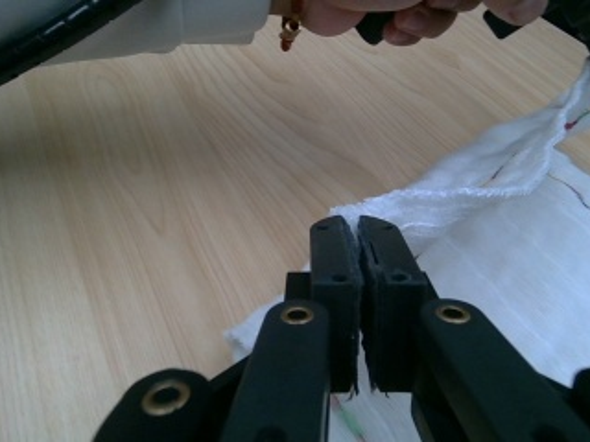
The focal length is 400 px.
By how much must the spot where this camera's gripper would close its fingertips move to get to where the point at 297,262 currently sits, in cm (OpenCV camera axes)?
(-1.4, 1.6, 10.5)

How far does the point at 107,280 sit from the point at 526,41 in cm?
44.9

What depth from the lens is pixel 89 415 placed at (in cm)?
16.5

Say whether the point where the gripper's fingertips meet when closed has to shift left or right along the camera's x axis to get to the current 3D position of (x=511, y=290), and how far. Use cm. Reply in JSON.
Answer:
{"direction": "right", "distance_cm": 10.6}

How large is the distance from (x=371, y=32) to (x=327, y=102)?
0.314 ft

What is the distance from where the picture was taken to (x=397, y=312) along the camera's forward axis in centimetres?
7.7

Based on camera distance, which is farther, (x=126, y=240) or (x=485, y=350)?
(x=126, y=240)

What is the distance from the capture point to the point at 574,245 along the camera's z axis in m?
0.24

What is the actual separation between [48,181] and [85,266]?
65 millimetres

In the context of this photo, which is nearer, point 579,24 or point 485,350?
point 485,350

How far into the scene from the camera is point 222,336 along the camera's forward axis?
18.9cm

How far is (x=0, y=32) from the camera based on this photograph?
162 millimetres

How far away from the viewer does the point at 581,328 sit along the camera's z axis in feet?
0.68

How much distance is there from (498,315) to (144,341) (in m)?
0.18

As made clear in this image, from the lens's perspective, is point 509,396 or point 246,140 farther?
point 246,140

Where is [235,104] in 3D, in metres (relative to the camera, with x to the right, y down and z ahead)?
(-0.043, -0.085, 0.294)

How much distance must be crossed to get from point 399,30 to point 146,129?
169 millimetres

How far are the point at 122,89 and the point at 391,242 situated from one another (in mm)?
266

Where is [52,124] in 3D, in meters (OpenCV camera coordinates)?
(-0.155, -0.062, 0.264)

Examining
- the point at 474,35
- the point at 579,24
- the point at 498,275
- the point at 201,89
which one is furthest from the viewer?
the point at 474,35

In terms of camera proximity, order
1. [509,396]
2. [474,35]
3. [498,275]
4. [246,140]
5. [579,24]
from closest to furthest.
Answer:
[509,396], [579,24], [498,275], [246,140], [474,35]

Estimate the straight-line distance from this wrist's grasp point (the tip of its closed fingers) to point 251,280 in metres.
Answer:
0.11

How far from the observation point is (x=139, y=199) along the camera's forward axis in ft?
0.76

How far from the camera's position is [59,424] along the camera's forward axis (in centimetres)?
16.2

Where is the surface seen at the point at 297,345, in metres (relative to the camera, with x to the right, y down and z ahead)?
(0.001, 0.020, 0.063)

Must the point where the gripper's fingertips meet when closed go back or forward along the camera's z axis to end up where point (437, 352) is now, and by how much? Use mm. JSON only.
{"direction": "back", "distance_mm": 50}

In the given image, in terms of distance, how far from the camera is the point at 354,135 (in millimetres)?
285
